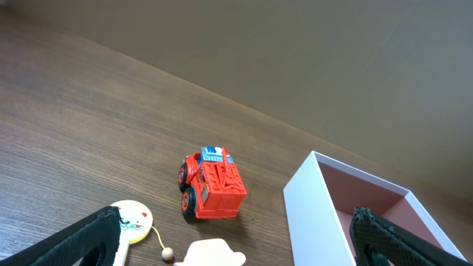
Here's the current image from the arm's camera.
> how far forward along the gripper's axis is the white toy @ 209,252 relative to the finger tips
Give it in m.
about 0.079 m
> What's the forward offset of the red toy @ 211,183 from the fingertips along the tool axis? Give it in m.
about 0.137 m
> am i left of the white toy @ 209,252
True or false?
false
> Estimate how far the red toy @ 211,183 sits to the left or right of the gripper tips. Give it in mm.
28 mm left
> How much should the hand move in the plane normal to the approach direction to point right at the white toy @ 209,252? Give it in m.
0.025 m left, then 0.123 m down
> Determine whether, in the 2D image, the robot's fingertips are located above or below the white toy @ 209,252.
above
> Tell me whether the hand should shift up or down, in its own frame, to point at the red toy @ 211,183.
down
